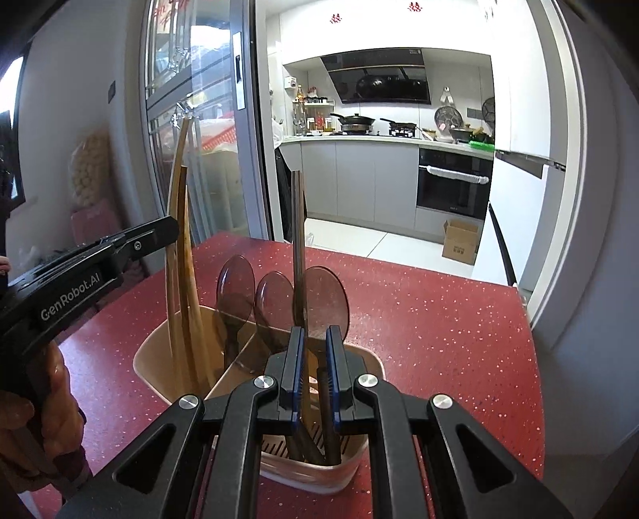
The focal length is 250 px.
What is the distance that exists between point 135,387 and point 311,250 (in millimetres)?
437

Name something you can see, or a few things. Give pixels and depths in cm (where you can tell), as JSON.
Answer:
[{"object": "red speckled table", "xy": [439, 319], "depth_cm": 32.9}, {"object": "dark chopstick", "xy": [298, 224]}]

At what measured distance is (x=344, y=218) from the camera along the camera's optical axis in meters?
2.146

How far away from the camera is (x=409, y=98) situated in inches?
66.21

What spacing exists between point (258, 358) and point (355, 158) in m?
1.948

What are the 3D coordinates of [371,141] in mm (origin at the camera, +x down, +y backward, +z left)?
(-1010, -1656, -444)

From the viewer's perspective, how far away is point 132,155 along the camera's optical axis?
2.584 feet

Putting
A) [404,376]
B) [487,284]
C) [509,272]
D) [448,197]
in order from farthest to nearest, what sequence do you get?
[448,197], [509,272], [487,284], [404,376]

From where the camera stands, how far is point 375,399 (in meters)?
0.069

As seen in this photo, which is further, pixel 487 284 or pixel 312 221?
pixel 312 221

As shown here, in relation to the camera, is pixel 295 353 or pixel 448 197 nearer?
pixel 295 353

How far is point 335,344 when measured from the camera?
3.90 inches

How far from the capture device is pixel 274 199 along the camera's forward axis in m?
0.618

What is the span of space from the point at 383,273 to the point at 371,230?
5.413 feet

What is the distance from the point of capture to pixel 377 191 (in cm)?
184.7

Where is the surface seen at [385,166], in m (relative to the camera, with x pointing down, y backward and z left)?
(-0.817, -1.702, -0.557)

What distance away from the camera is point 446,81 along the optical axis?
4.644 feet

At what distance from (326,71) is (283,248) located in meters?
2.382
